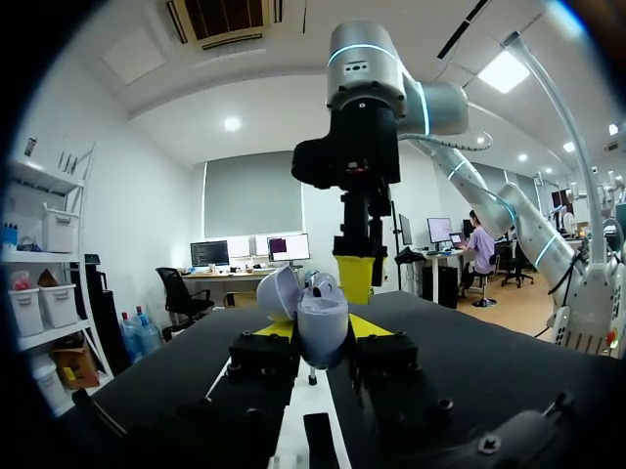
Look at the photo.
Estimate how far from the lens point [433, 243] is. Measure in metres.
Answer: Around 2.498 metres.
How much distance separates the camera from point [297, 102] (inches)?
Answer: Around 71.2 inches.
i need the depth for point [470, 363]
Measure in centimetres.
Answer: Around 18.9 centimetres.
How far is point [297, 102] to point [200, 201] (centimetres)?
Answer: Around 209.9 centimetres.
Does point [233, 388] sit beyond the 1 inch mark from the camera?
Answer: Yes.
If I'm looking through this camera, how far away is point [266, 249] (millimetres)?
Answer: Around 2806 millimetres.
